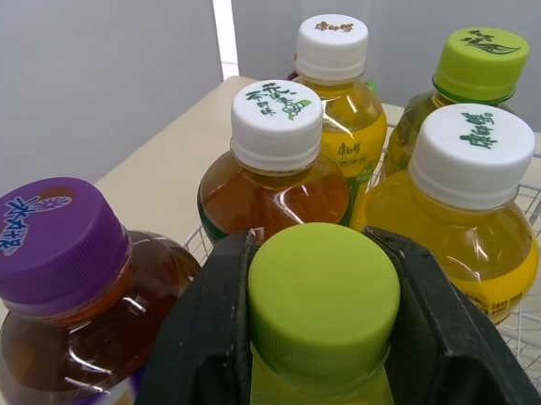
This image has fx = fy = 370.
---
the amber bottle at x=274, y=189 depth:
139 mm
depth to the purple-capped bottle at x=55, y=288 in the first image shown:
86 mm
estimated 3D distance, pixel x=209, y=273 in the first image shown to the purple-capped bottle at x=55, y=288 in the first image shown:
40 mm
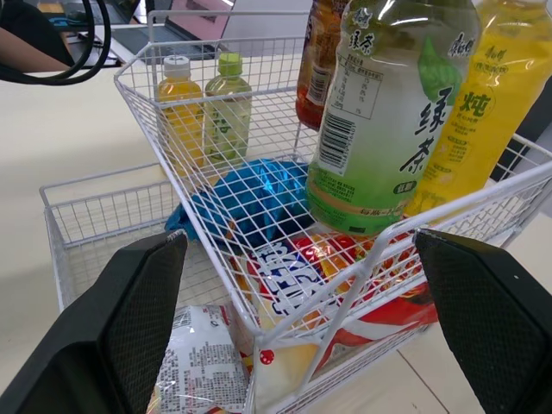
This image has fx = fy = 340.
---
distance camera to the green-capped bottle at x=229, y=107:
387 mm
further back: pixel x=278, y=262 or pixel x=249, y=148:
pixel x=249, y=148
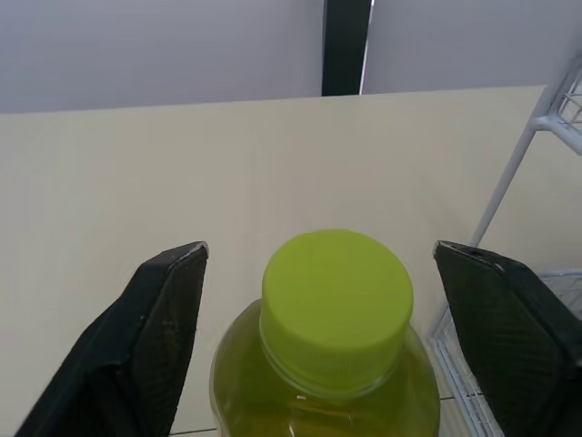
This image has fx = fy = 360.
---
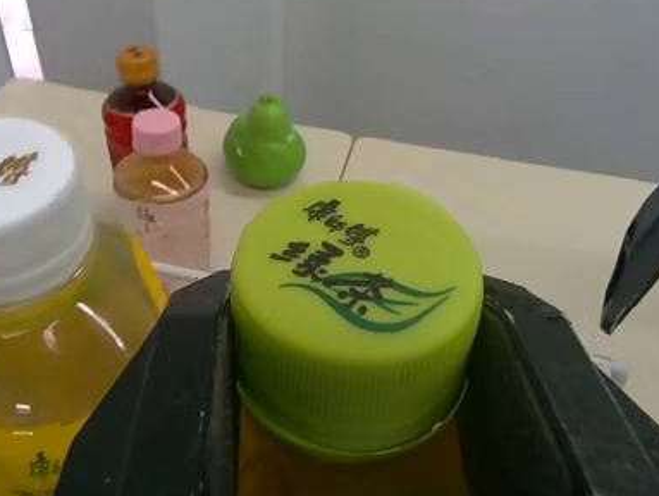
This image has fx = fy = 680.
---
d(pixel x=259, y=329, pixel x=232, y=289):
8 mm
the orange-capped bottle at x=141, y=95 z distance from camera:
470 mm
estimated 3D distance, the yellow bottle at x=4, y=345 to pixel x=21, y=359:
4 mm
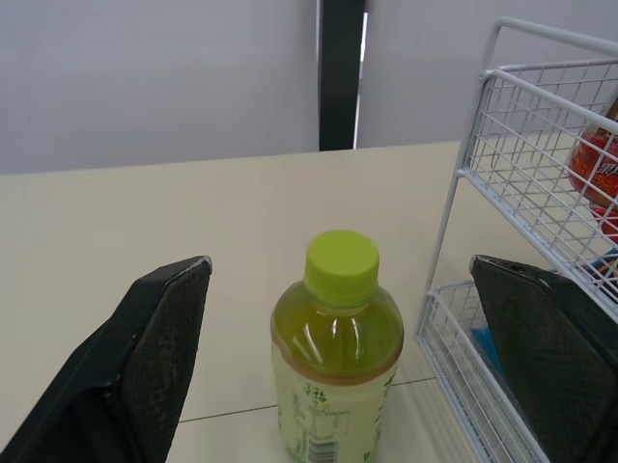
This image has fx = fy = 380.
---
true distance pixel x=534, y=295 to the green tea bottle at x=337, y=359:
99 mm
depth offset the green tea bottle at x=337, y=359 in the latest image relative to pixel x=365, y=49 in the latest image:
-487 mm
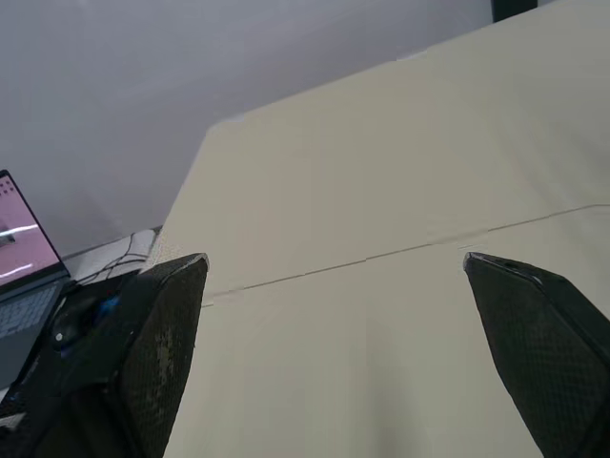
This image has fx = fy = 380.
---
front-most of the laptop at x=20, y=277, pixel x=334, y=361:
pixel x=334, y=361
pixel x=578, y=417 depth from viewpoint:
61 mm
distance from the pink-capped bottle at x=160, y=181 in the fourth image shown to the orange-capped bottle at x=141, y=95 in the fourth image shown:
93 mm
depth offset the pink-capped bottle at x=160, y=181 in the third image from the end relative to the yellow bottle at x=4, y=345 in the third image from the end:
293 mm
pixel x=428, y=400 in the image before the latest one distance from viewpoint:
269 mm
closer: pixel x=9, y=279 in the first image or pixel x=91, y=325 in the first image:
pixel x=9, y=279 in the first image
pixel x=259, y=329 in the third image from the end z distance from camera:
76 mm
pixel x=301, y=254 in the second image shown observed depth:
257 mm
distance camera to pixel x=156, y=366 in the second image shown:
77 mm
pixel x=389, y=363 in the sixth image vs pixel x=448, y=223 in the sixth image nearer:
pixel x=389, y=363 in the sixth image
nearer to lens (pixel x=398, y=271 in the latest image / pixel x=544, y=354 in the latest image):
pixel x=544, y=354 in the latest image
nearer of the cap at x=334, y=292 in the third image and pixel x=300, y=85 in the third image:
the cap at x=334, y=292 in the third image
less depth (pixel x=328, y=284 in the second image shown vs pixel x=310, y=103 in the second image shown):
pixel x=328, y=284 in the second image shown
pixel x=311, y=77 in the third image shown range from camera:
629 mm
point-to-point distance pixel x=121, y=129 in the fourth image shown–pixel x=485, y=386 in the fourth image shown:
435 mm
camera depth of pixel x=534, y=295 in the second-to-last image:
75 mm
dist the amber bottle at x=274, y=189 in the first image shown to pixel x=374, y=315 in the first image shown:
78 mm
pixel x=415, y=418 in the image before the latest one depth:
259 mm
